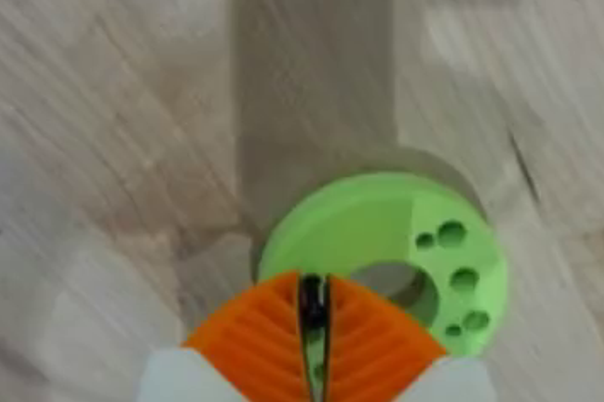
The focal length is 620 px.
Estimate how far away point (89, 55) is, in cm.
18.8
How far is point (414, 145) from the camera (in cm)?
21.0
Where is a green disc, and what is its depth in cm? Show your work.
Position in the image: (385, 254)
Edges: (291, 209), (506, 290)
Size in the image = √((506 - 291)² + (290 - 209)²) = 230 px
Physical size ≈ 8.0 cm
Distance from the camera = focal length × physical size / size in the image = 620 × 8.0 / 230 = 21.6 cm
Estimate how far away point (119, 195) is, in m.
0.211
